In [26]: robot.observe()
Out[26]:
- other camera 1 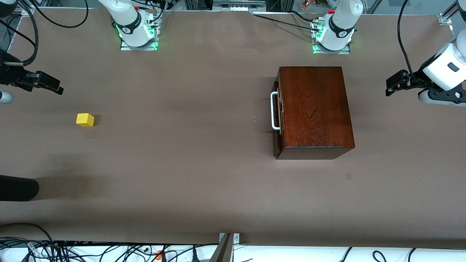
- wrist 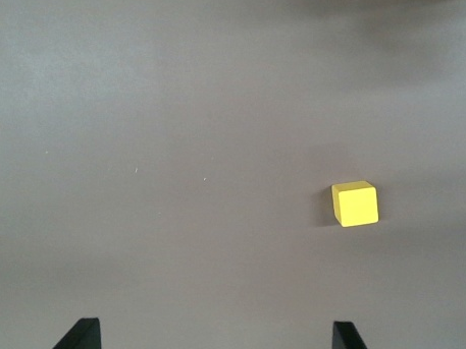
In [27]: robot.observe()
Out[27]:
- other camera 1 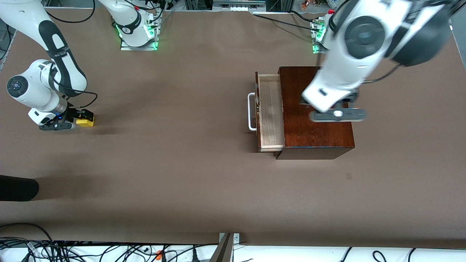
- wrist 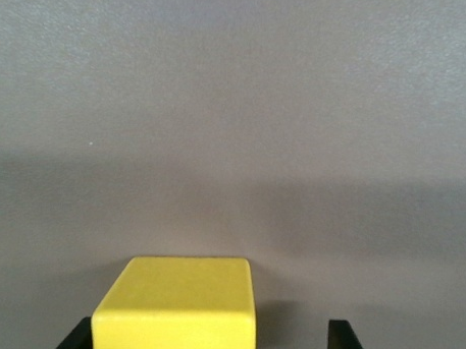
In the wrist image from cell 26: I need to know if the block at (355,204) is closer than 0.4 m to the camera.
No.
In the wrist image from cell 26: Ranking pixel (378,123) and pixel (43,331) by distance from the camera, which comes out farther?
Pixel (43,331).
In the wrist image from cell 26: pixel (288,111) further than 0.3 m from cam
Yes.
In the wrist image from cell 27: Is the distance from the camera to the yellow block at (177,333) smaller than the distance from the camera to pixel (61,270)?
Yes.
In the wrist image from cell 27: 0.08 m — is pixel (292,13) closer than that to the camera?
No.
